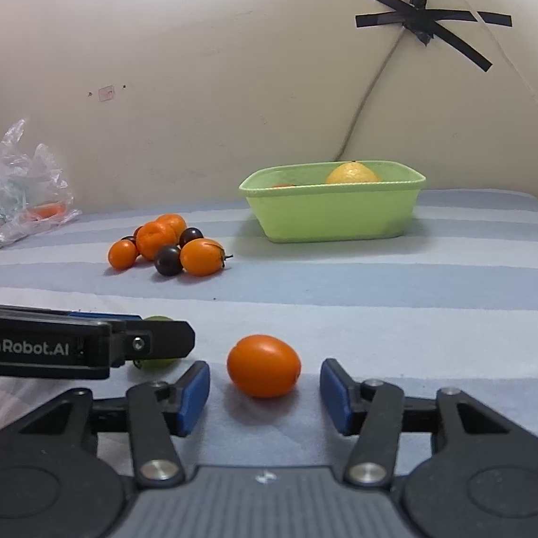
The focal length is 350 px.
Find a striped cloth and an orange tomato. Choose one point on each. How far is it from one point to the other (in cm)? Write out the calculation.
Striped cloth: pixel (461, 312), depth ~ 19.7 cm
Orange tomato: pixel (264, 364), depth ~ 15.5 cm
Difference across the image ~ 12.5 cm
Depth difference = 19.7 - 15.5 = 4.2 cm
Total distance = sqrt(difference across the image**2 + depth difference**2) = sqrt(12.5**2 + 4.2**2) = 13.2 cm
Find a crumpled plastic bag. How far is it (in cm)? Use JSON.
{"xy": [18, 190], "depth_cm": 56.0}
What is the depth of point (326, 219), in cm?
29.9
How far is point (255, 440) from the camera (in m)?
0.148
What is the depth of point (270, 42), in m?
0.406
